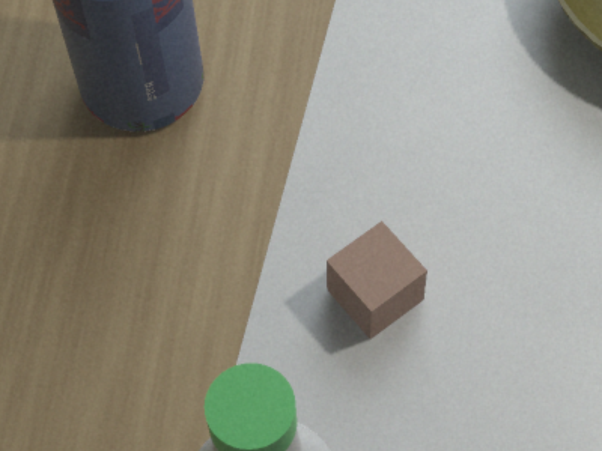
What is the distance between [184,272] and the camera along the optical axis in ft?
2.485

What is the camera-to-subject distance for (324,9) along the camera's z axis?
830mm

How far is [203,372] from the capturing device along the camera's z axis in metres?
0.732

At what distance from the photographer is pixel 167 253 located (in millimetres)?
763

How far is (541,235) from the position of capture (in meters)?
0.762

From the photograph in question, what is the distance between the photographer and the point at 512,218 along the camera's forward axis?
0.767m

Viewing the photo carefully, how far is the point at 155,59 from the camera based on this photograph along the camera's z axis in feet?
2.413
